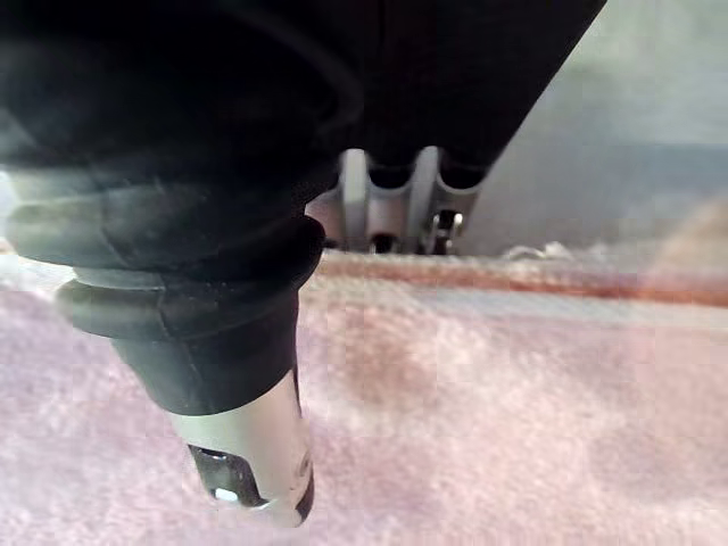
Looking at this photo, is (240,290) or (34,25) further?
(240,290)

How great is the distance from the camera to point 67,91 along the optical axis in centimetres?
3.5

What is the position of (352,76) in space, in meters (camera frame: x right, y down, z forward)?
(0.000, -0.035, 0.057)

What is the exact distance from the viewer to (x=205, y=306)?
0.056 m

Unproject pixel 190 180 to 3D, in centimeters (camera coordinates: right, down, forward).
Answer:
(-2.2, -1.4, 4.6)

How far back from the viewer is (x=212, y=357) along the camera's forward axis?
61 millimetres

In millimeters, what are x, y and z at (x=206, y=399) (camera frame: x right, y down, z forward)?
(-28, 22, 66)

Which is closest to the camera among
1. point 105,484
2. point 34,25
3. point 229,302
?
point 34,25

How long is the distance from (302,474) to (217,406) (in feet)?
0.139

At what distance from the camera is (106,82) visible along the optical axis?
36 mm

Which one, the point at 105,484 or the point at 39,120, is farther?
the point at 105,484

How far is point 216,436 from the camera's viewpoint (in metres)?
0.073

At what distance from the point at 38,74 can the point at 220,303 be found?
1.36 inches

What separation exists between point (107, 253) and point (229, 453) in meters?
0.051

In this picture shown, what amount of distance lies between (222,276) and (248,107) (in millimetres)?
26

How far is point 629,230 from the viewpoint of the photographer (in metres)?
0.131

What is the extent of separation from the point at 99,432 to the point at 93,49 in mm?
154

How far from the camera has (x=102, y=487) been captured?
0.140 meters

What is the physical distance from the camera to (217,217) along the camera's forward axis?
0.165 feet

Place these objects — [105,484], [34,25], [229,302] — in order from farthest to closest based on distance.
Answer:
[105,484], [229,302], [34,25]

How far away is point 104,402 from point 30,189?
127 millimetres

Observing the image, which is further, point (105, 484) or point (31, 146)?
point (105, 484)

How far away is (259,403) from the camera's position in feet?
0.239
